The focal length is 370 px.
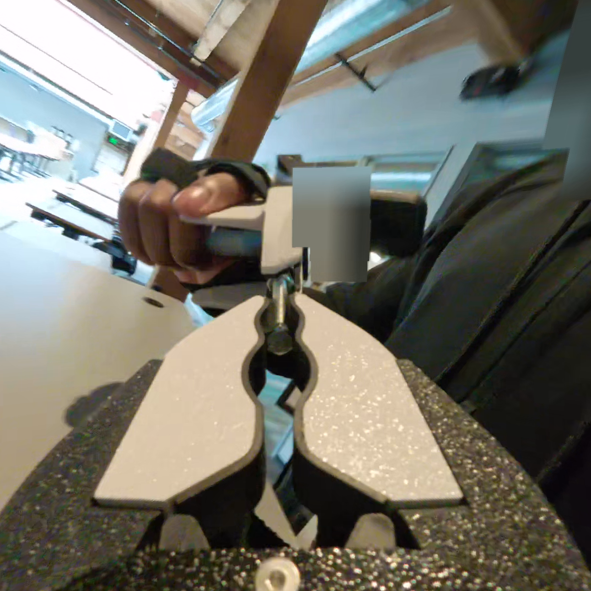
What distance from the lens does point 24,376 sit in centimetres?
24.2

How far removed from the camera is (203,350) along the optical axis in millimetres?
98

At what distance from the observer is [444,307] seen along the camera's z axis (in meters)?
0.31

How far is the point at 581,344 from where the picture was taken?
22.0 centimetres

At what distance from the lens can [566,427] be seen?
19.7 centimetres

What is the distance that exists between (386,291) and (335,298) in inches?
2.35

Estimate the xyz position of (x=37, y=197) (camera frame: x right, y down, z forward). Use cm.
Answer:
(-266.5, -96.9, 379.5)

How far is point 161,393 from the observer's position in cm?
8.2

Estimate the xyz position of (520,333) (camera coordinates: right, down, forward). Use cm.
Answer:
(15.3, 2.8, 25.9)

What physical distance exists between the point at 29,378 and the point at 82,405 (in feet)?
0.14

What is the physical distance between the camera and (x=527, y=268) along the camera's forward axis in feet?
0.95

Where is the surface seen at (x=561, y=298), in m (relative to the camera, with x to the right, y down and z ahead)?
(0.169, 0.004, 0.244)

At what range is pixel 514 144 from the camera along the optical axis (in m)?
2.15

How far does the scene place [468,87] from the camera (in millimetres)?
2375

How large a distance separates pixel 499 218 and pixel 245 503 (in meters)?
0.36
